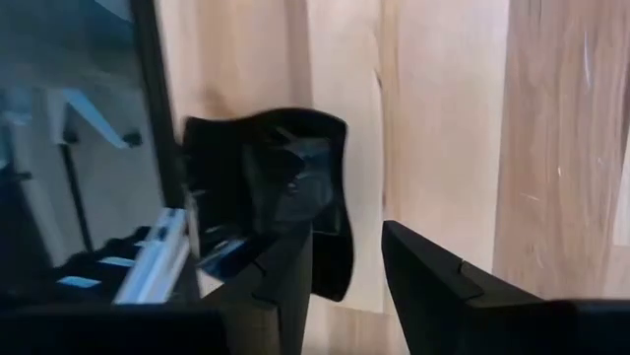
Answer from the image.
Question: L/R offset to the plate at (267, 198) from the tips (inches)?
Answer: 1.5 in to the left.

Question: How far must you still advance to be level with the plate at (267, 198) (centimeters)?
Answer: 5.5 cm more.

